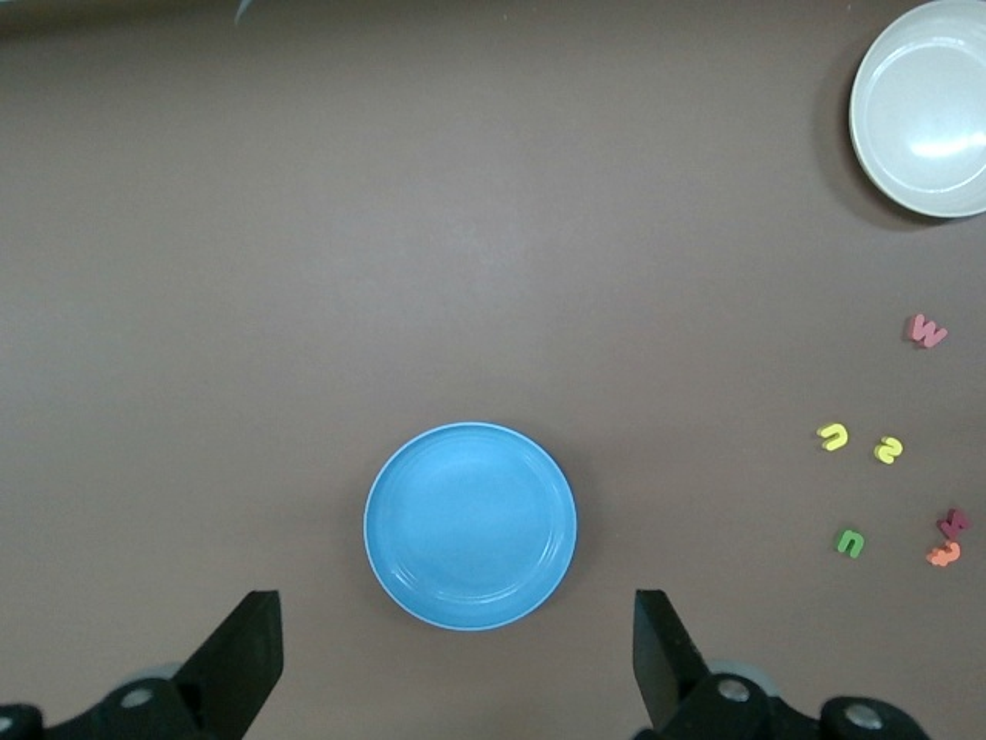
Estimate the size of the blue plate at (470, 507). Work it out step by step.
Real span ~ 19.7 cm
Edges: (364, 526), (575, 526)
Apparent span = 575 - 364 = 211 px
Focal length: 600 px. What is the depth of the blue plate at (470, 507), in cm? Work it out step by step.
Depth = focal length * real span / apparent span = 600 * 19.7 / 211 = 56.0 cm
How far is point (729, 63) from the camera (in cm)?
56.2
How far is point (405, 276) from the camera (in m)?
0.563
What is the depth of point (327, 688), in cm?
58.4
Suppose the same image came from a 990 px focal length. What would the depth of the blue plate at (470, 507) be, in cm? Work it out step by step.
Depth = focal length * real span / apparent span = 990 * 19.7 / 211 = 92.4 cm
